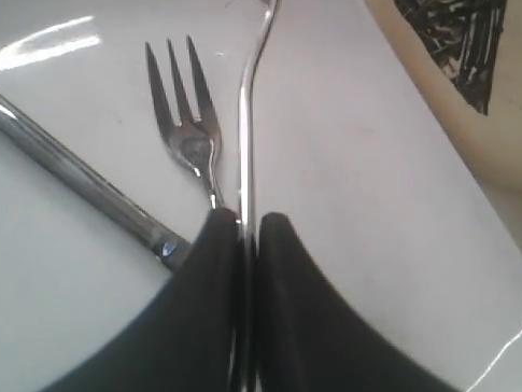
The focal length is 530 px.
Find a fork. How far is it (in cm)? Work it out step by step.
Location: (193, 141)
Edge pixels: (159, 131), (215, 115)
Size in pixels = √((215 - 159)² + (131 - 115)²) = 58 px
Actual size ≈ 2.2 cm
Distance = focal length × actual size / size in pixels = 530 × 2.2 / 58 = 20.1 cm
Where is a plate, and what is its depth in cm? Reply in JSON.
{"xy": [28, 281], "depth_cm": 17.3}
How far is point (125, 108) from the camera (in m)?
0.20
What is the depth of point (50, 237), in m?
0.18
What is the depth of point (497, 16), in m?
0.18
